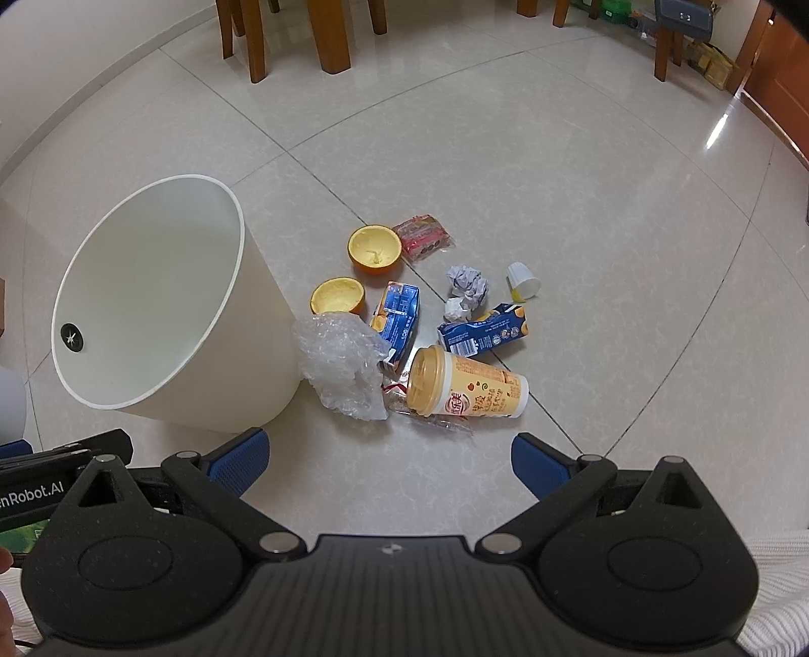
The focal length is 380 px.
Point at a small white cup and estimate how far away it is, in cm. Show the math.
Location: (523, 281)
Edge pixels: (519, 262), (528, 301)
Size in the image = sqrt((528 - 519)**2 + (301 - 262)**2) = 40 px
Real size ~ 5.6 cm
Depth = focal length * real size / size in the image = 380 * 5.6 / 40 = 53.2 cm
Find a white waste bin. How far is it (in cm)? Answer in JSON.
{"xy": [252, 354], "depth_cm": 31.4}
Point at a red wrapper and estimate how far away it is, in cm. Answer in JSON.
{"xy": [422, 234], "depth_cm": 53.7}
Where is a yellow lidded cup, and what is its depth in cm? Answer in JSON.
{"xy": [469, 389], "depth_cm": 39.8}
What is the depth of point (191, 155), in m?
0.699
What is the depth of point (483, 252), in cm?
54.7
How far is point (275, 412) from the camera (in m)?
0.449
